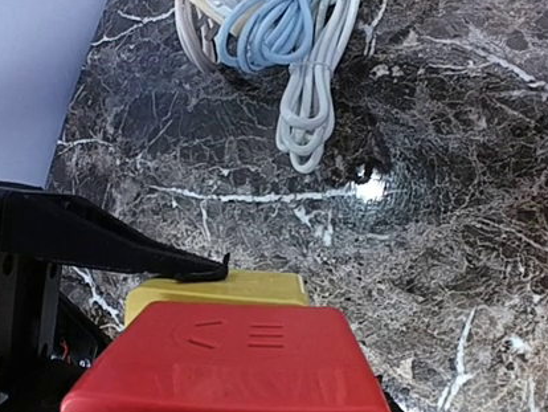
Depth check: is the spot at (102, 297) in front of the spot at (456, 58) from the camera's point of view?
Answer: Nope
What's the z-distance of the spot at (356, 372) from the camera? Tell me briefly.
Answer: Depth: 8.5cm.
How much farther away does the spot at (82, 107) sit than the spot at (331, 194)? Tell me briefly.
Answer: Around 25.7cm, I think.
Could you tell me how far apart the spot at (331, 194) and the spot at (102, 297) really are? Tell me briefly.
Answer: About 31.0cm, straight-line.
